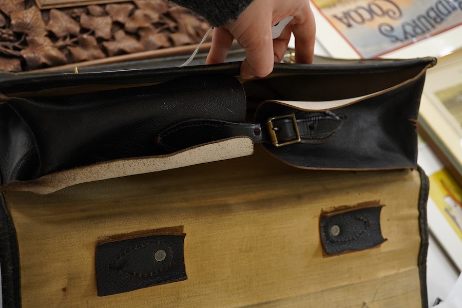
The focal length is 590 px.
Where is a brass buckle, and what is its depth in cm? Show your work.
Pixel: (275, 129)
Edges: (266, 126), (299, 135)
Size in pixels = sqrt((299 - 266)**2 + (135 - 126)**2) = 34 px
True size ~ 2.9 cm
Depth = focal length * true size / size in pixels = 590 * 2.9 / 34 = 50.3 cm
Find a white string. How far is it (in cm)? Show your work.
Pixel: (197, 48)
Edges: (185, 65), (212, 26)
Size in pixels = sqrt((212 - 185)**2 + (65 - 26)**2) = 47 px
True size ~ 4.3 cm
Depth = focal length * true size / size in pixels = 590 * 4.3 / 47 = 54.0 cm
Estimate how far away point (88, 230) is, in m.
0.473
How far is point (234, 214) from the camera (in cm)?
51.6
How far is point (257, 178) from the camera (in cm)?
53.9
